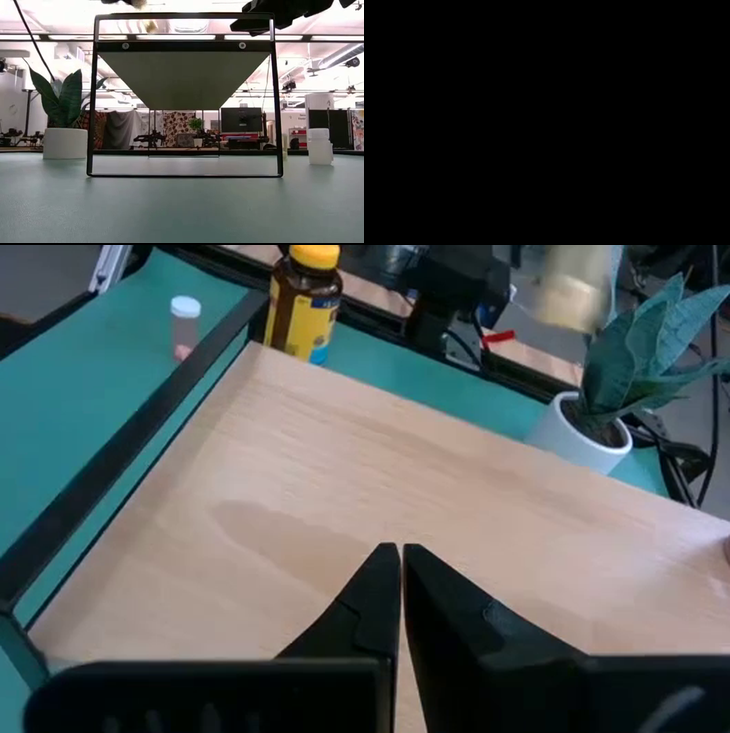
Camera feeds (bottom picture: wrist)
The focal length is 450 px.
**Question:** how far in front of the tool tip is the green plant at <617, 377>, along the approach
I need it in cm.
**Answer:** 34.5 cm

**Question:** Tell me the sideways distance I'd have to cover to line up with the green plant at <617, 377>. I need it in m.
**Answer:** Right by 0.229 m

